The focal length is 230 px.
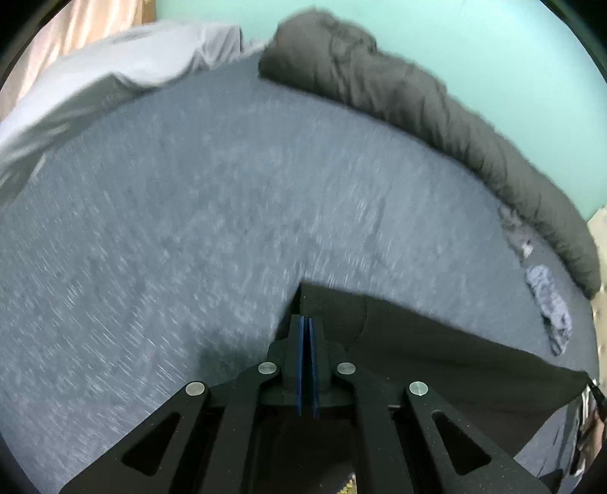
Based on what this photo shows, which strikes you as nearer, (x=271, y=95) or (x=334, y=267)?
(x=334, y=267)

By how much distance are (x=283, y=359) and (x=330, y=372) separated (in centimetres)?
1.9

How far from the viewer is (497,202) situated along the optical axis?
1.662 feet

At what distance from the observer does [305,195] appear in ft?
1.003

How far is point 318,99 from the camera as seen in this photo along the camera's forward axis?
49.1cm

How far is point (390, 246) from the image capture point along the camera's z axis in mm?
298

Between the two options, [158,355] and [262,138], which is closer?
[158,355]

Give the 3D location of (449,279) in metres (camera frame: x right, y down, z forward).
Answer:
(0.213, 0.028, 0.297)

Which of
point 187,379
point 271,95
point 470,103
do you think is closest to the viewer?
point 187,379

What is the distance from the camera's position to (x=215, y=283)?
0.212m

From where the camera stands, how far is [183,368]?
16.3cm

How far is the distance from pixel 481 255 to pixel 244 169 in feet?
1.429

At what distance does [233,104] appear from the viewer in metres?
0.401

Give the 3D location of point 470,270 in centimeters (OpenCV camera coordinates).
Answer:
(27.8, 1.6, 32.1)

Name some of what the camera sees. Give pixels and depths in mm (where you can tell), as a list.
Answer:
- rolled dark grey duvet (436, 110): 429 mm
- blue-grey bed (190, 228): 234 mm
- light sheet (114, 76)
- black garment (436, 350)

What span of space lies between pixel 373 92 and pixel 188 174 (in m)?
0.461

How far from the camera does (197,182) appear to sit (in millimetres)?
272

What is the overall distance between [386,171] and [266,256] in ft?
0.955
